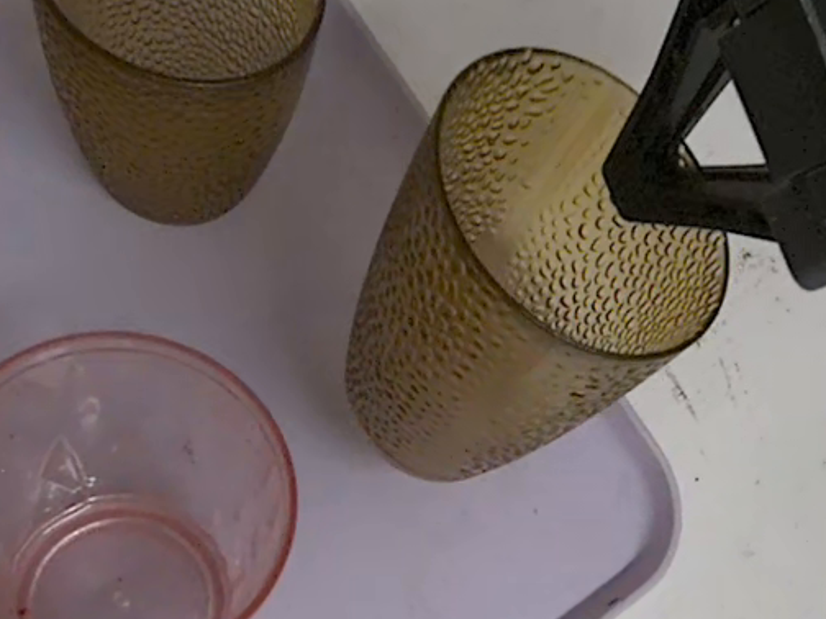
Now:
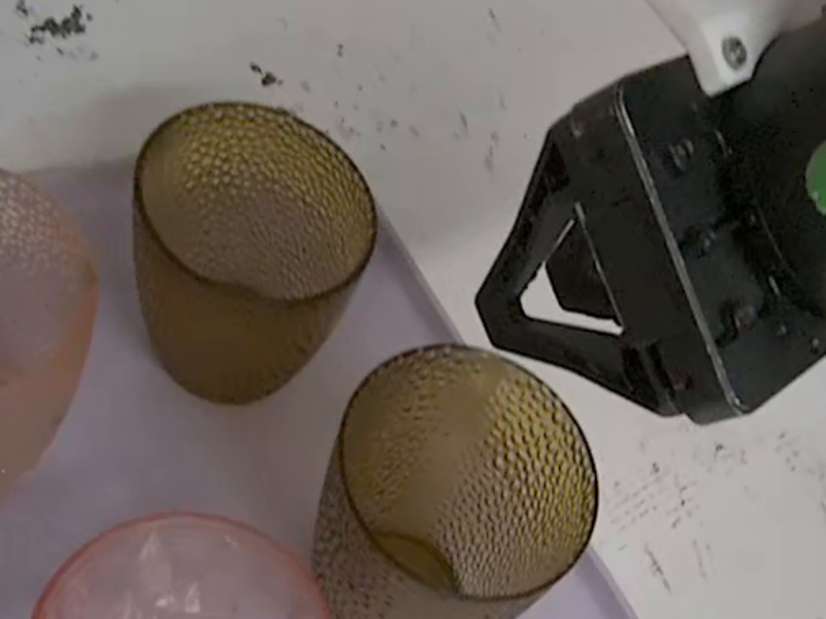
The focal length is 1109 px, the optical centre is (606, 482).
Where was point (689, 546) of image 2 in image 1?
[714, 365]
